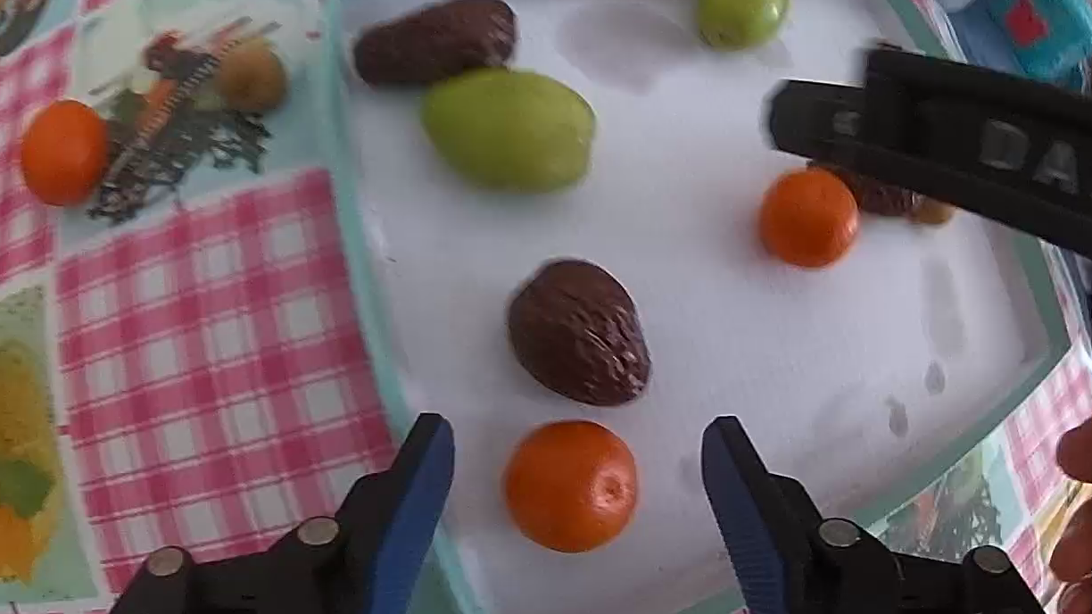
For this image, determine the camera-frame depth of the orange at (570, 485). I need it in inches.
5.0 in

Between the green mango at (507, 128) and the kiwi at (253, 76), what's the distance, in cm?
9.6 cm

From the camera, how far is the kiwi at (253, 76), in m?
0.157 m

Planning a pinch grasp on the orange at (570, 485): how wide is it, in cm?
3.5 cm

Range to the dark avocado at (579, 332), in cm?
14.2 cm

